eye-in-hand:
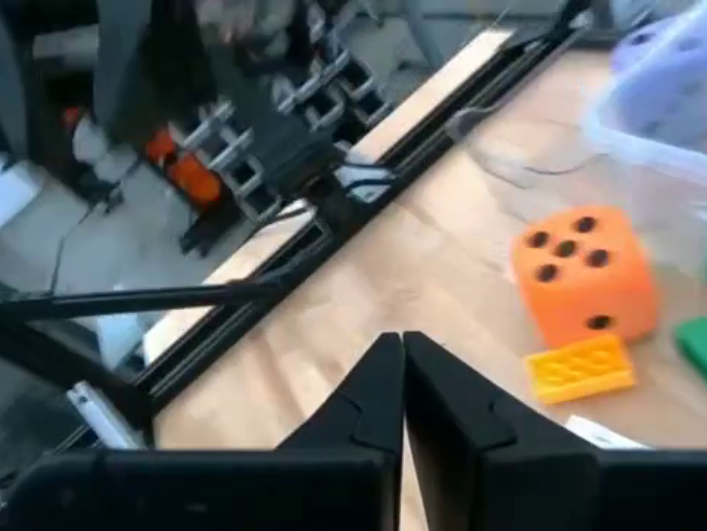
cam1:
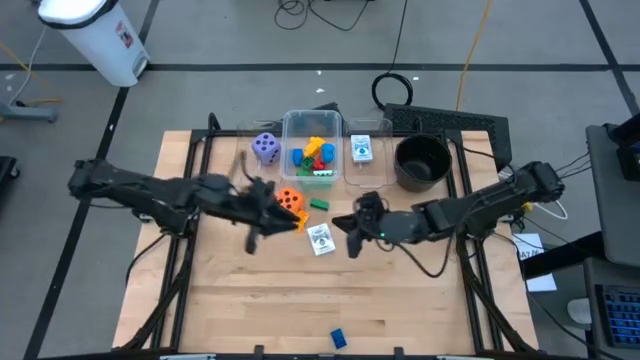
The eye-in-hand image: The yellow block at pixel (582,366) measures 0.038m across.
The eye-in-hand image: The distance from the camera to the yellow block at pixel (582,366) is 0.337m.
